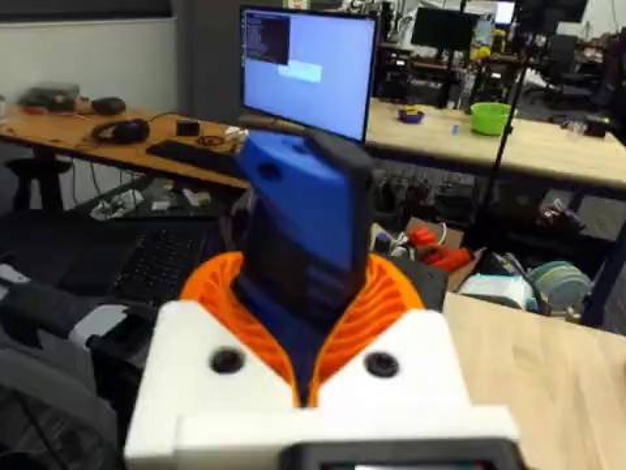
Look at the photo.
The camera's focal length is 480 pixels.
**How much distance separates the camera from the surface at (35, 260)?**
Roughly 1.47 m.

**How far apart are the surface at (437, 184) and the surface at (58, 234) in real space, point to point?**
About 2.48 m apart.

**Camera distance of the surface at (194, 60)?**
Around 3.15 m.

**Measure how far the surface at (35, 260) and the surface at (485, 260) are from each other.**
Just about 1.33 m.

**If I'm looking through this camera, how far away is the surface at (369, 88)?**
1.40 m or so.

